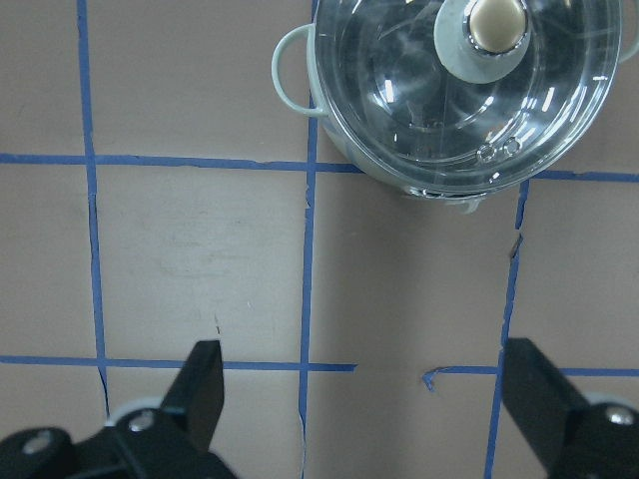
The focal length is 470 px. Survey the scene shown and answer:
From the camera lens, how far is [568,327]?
558 millimetres

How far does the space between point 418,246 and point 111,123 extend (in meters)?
0.36

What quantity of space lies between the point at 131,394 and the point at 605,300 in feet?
1.89

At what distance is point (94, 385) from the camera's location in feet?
1.82

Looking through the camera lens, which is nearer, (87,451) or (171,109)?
(87,451)

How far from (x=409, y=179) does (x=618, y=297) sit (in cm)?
34.5

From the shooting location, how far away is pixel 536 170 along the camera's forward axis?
38.1 centimetres

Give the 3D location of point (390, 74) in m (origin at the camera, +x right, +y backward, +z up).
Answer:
(0.059, -0.437, 0.153)

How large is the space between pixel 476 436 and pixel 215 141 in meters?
0.47

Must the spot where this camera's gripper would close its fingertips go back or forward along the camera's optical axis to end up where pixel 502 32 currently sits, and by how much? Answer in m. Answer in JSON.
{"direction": "forward", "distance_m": 0.143}

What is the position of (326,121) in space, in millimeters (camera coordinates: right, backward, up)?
(-1, -398, 99)

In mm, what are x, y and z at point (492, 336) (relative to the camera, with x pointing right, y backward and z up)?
(197, -557, -118)

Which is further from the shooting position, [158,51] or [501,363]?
[501,363]

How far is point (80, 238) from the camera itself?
519mm

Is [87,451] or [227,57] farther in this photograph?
[227,57]

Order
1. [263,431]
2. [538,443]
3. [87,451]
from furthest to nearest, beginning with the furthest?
[263,431], [538,443], [87,451]

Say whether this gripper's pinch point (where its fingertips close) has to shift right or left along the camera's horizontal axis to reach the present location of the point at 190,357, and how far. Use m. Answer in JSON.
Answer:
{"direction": "left", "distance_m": 0.050}

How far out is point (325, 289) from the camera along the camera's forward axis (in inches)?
21.23

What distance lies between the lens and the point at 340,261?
1.750 ft

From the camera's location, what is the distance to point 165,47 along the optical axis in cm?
48.2

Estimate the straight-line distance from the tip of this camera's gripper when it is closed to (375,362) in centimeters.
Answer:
41.8

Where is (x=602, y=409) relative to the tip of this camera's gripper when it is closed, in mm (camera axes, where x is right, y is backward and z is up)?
(50, 56, 0)

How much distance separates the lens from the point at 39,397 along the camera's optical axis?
0.56 metres

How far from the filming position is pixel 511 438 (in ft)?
1.92

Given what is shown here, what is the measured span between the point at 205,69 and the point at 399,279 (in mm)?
313

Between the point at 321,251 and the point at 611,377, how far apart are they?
1.281 ft

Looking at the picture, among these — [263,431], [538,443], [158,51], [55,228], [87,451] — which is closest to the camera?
[87,451]
